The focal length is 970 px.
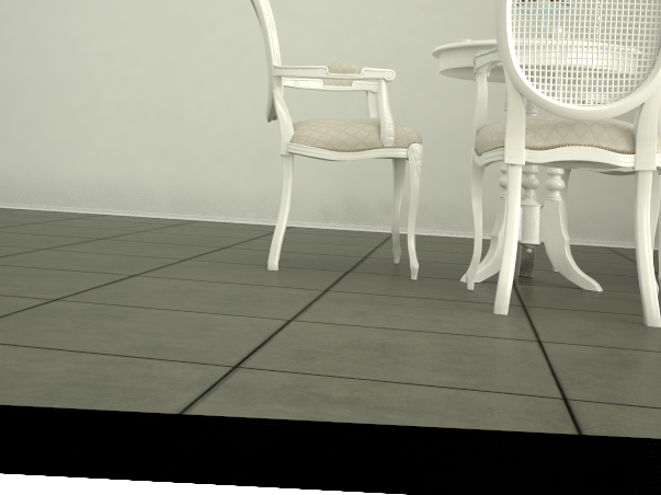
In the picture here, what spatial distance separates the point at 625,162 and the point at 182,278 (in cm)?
137

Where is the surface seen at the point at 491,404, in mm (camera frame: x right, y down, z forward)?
(263, 255, 1683)

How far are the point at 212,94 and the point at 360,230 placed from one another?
4.15 feet

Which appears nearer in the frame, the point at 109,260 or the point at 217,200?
the point at 109,260

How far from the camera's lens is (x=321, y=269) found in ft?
11.8

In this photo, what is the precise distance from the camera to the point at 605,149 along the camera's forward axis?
106 inches

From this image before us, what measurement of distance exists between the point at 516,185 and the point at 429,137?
3.18 metres

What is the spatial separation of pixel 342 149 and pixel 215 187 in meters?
2.77

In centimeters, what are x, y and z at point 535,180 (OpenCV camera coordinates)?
(75, -25, 362)

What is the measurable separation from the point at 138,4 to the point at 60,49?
0.61 meters

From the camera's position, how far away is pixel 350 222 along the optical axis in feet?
19.6

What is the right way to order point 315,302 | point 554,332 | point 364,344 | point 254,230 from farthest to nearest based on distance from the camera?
point 254,230, point 315,302, point 554,332, point 364,344

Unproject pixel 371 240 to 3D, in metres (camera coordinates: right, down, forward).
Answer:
(0.21, -0.04, 5.23)

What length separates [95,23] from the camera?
6116 mm

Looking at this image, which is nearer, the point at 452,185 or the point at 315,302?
the point at 315,302

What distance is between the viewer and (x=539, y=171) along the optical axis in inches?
229

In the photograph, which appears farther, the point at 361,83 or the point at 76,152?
the point at 76,152

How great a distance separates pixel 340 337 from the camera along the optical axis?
7.28 ft

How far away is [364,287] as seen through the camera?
316 centimetres

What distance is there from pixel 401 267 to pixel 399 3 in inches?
99.5

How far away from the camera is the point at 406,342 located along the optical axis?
2216 millimetres

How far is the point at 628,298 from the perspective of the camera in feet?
10.8

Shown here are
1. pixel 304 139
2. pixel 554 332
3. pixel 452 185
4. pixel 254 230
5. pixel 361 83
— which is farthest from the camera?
pixel 452 185
